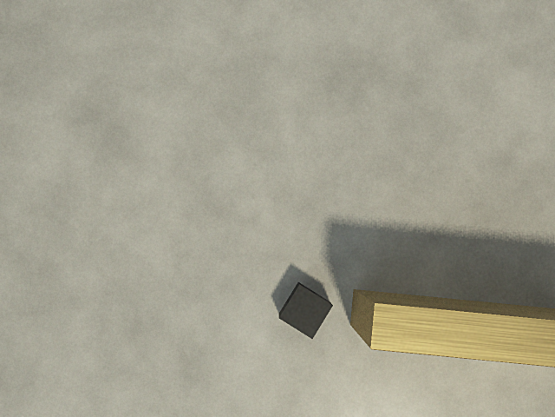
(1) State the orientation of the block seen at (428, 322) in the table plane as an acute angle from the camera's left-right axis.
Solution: 5°
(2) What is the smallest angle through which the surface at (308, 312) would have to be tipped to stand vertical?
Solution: 90°
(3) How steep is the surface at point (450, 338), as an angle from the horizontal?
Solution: 0°
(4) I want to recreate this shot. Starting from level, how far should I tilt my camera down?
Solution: 87°
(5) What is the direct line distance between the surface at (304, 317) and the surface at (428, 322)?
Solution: 10.7 cm
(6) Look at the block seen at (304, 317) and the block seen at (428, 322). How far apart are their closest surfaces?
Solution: 1.8 cm
